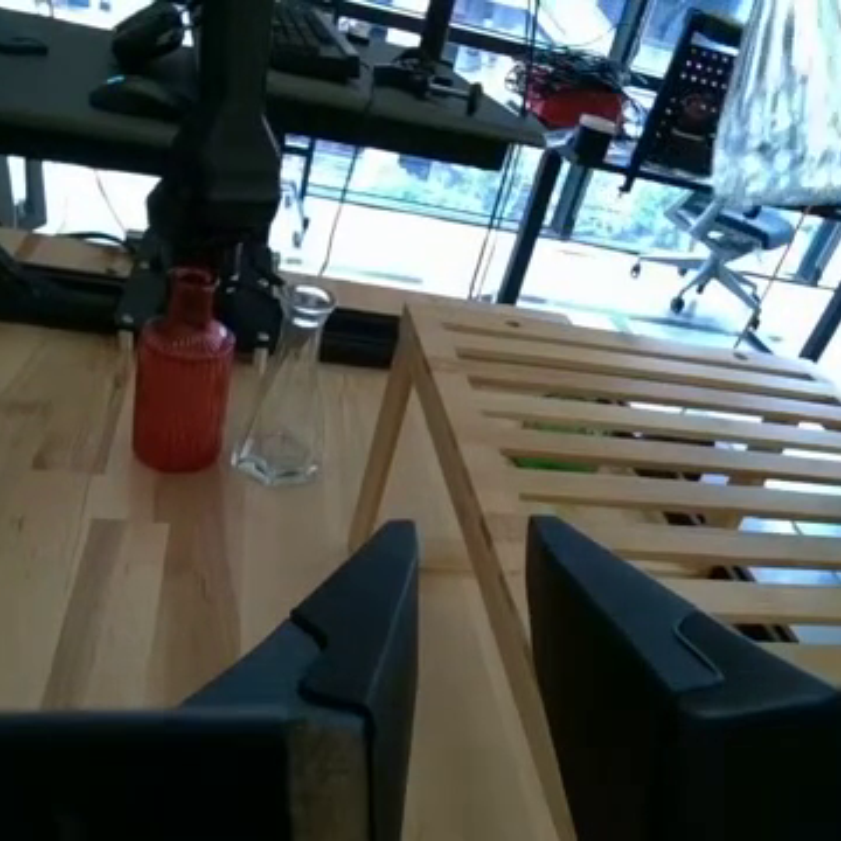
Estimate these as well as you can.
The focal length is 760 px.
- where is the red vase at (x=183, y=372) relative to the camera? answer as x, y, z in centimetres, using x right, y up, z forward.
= (-13.4, 3.0, 46.5)
